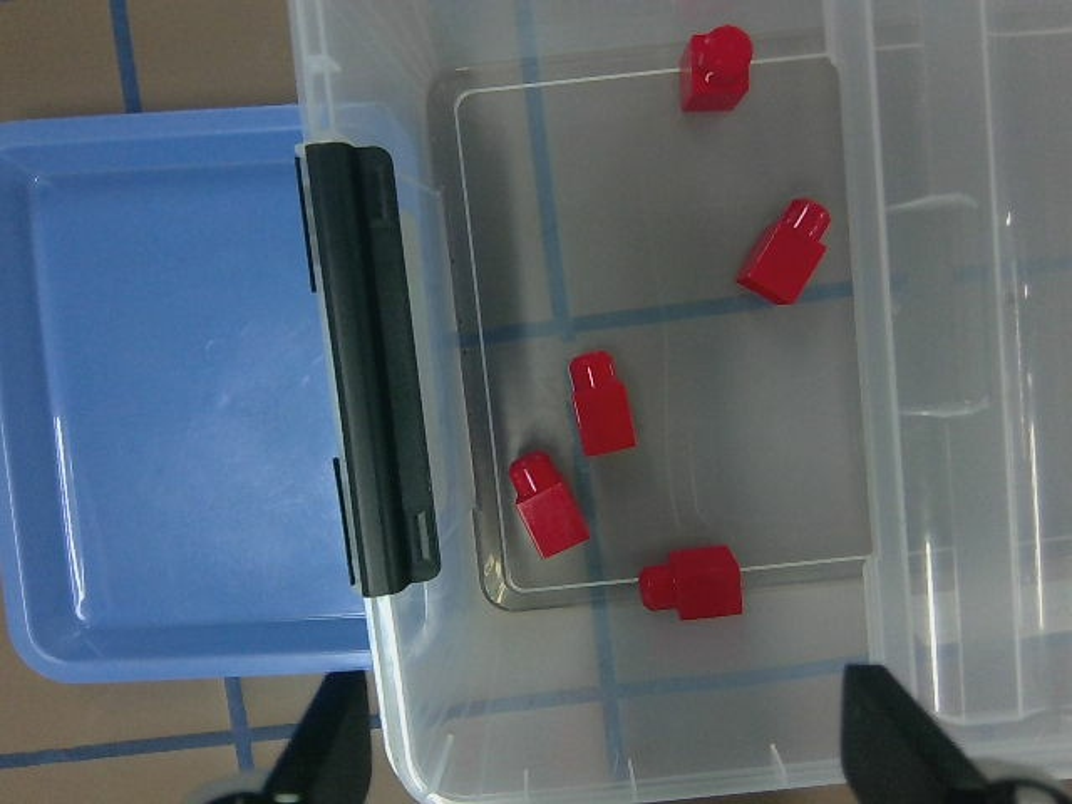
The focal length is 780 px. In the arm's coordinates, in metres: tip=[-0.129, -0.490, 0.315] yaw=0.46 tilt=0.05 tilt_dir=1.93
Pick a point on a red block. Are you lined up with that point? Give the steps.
Red block: pixel (783, 260)
Where the gripper would land: (562, 464)
Offset right in the image ≈ 0.123 m
Offset up in the image ≈ 0.117 m
Image right, in the arm's axes = (cos(yaw), sin(yaw)) = (cos(0.46), sin(0.46)) = (0.896, 0.444)
Image up, in the arm's axes = (-sin(yaw), cos(yaw)) = (-0.444, 0.896)
Move = offset right × image right + offset up × image up = 0.123 × (0.896, 0.444) + 0.117 × (-0.444, 0.896) = (0.058, 0.159) m
Goal = tip + move = (-0.129, -0.490) + (0.058, 0.159) = (-0.071, -0.331) m
Length of the move = √(0.058² + 0.159²) = 0.169 m
Lined up (within 0.02 m)? 0.169 ≥ 0.02, so no
